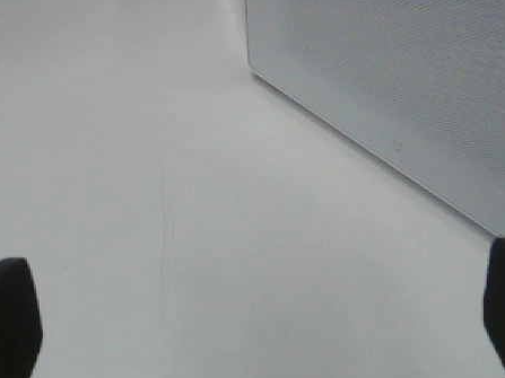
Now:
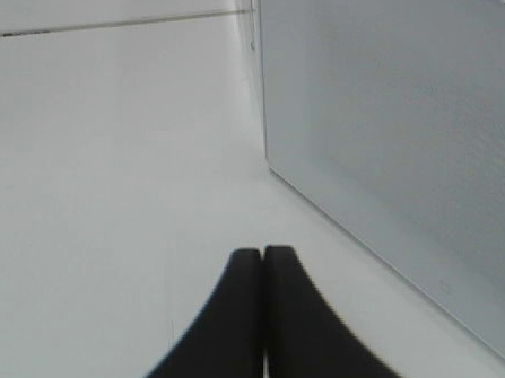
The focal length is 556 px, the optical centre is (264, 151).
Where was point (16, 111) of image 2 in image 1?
[27, 35]
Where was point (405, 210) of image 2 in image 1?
[361, 76]
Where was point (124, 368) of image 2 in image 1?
[122, 220]
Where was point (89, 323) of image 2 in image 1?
[92, 189]
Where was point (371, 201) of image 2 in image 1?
[334, 77]
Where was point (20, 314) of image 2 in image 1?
[32, 183]
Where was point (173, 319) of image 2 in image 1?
[165, 186]
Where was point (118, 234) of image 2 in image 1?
[117, 125]
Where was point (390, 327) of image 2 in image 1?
[351, 189]
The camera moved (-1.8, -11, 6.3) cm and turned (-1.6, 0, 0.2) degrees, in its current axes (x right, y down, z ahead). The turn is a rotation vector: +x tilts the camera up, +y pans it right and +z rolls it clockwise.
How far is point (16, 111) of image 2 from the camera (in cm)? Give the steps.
Same point in image 1: (27, 35)
Lens distortion: small
With the camera's turn undone = (27, 35) rotated by (1.6, 0, -0.2) degrees = (25, 20)
Disparity in y = 20 - 111 = -91 px
Pixels from centre = 20 - 151 = -131 px
Depth = (focal length * move down - pixels from centre * move ahead) / disparity = (556 * (-11) - (-131) * 6.3) / (-91) = (-6116 - (-825.3)) / (-91) = -5290.7 / (-91) = 58.1 cm
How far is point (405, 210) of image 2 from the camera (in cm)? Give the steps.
Same point in image 1: (361, 76)
Lens distortion: small
With the camera's turn undone = (361, 76) rotated by (1.6, 0, -0.2) degrees = (361, 60)
Disparity in y = 60 - 210 = -150 px
Pixels from centre = 60 - 151 = -91 px
Depth = (focal length * move down - pixels from centre * move ahead) / disparity = (556 * (-11) - (-91) * 6.3) / (-150) = (-6116 - (-573.3)) / (-150) = -5542.7 / (-150) = 37.0 cm
